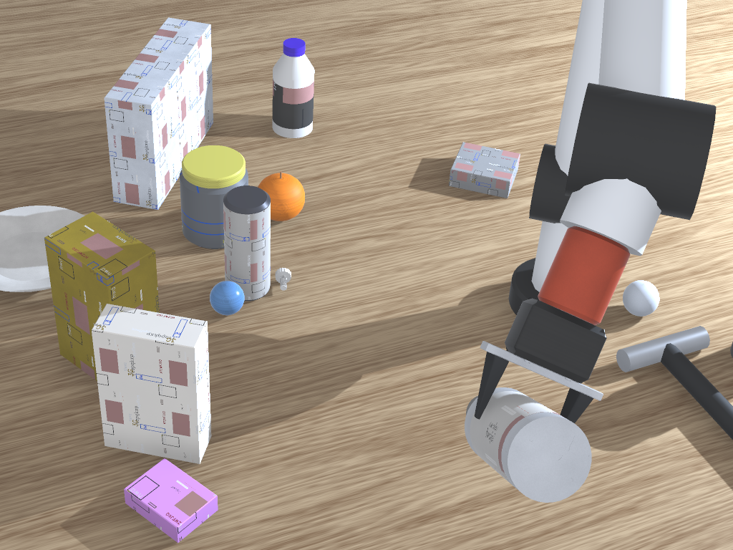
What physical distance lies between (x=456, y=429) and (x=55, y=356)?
0.447 m

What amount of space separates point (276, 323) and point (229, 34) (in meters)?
0.705

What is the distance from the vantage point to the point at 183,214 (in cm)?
148.7

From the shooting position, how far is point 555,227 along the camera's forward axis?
4.433 ft

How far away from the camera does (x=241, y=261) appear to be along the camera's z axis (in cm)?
138.5

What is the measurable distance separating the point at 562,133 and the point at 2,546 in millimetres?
702

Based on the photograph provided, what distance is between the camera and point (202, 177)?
1.435 metres

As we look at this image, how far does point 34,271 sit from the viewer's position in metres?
1.442

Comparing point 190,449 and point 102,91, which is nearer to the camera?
point 190,449

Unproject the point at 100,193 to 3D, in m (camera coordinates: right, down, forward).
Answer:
(-0.347, -0.107, 1.581)

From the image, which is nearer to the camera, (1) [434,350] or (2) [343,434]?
(2) [343,434]

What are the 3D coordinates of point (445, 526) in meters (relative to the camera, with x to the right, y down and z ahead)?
(0.077, 0.245, 1.179)

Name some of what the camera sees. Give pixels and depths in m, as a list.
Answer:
- box [171, 500]: 1.157 m

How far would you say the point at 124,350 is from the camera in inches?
45.09

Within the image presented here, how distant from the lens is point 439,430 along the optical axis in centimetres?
128.1

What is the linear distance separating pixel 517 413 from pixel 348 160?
88.7 centimetres

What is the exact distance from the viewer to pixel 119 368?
1.161 m

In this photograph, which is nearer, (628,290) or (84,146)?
(628,290)
